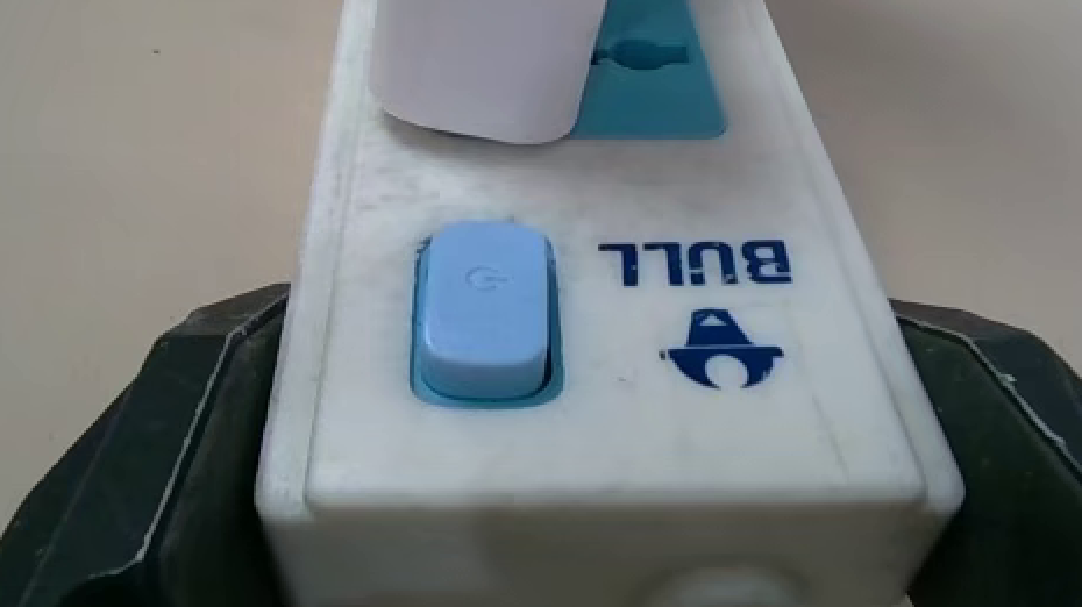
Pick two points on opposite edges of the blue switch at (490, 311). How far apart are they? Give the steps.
Real size ~ 1.1 cm
Edges: (417, 311), (550, 311)
Apparent size = 550 - 417 = 133 px
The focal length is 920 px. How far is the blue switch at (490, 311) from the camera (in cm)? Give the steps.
Distance = focal length * real size / apparent size = 920 * 1.1 / 133 = 7.6 cm
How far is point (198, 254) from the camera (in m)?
0.114
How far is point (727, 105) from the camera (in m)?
0.100
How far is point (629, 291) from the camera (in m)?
0.081
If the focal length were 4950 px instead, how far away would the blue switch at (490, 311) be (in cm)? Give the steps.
Distance = focal length * real size / apparent size = 4950 * 1.1 / 133 = 40.9 cm
